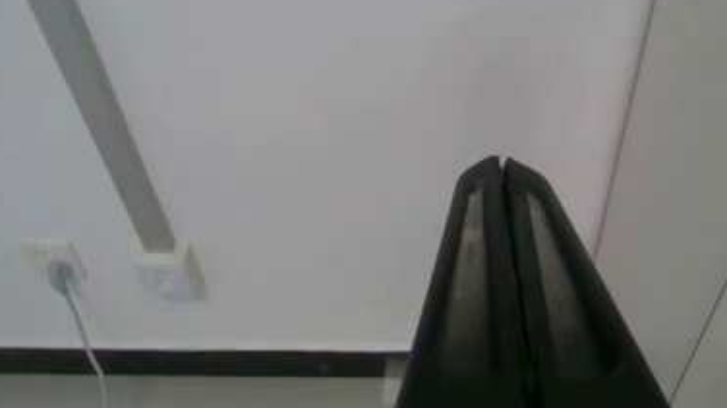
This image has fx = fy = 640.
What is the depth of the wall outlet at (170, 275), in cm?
78.3
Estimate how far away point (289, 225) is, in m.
0.754
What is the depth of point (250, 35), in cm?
58.3
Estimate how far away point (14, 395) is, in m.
0.945
